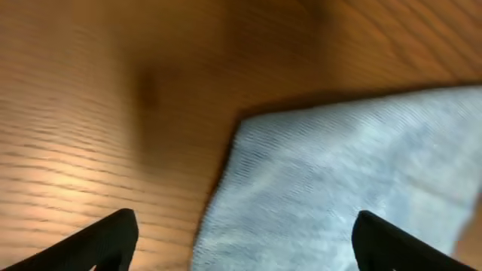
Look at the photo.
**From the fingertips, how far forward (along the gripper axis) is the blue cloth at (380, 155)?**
That'd be 10.8 centimeters.

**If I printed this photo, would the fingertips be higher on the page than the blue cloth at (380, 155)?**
No.

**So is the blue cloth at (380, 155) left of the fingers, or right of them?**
The answer is right.

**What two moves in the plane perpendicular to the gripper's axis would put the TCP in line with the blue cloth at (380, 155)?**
Move the gripper 11.8 centimeters to the right and 3.4 centimeters down.

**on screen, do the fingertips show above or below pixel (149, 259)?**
In the camera image, the fingertips are above pixel (149, 259).

